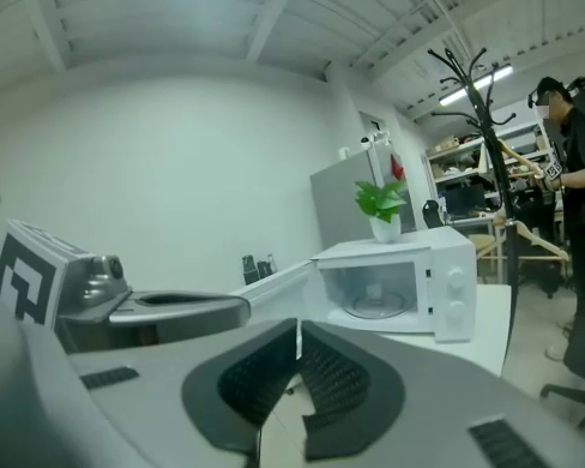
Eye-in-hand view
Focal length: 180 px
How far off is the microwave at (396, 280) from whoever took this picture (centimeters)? 59.6 cm
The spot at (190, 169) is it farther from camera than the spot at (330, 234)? No
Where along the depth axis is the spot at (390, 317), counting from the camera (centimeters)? 47.3 cm
